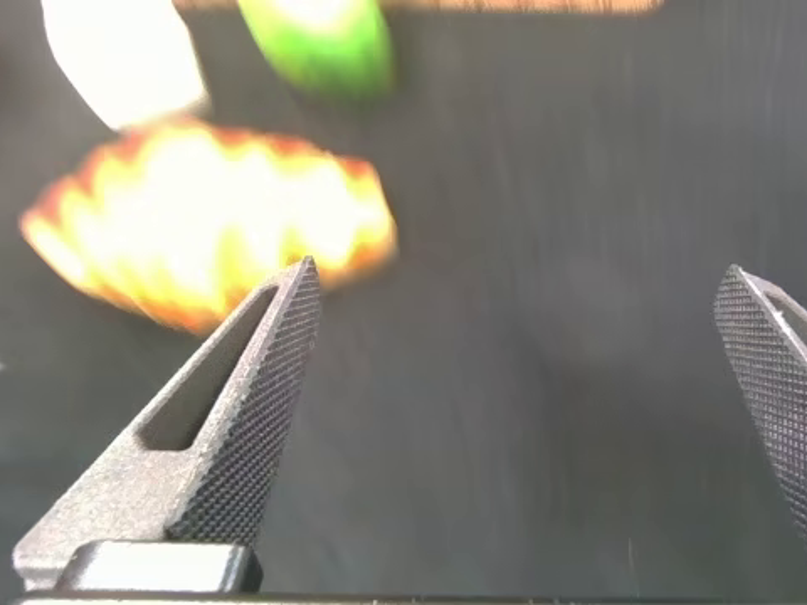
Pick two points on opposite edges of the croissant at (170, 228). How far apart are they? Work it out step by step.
True size ≈ 15.1 cm
Endpoints: (55, 271), (360, 159)
Apparent size = √((360 − 55)² + (271 − 159)²) = 325 px
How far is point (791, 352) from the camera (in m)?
0.099
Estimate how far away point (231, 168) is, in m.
0.243
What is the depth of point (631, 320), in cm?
25.4
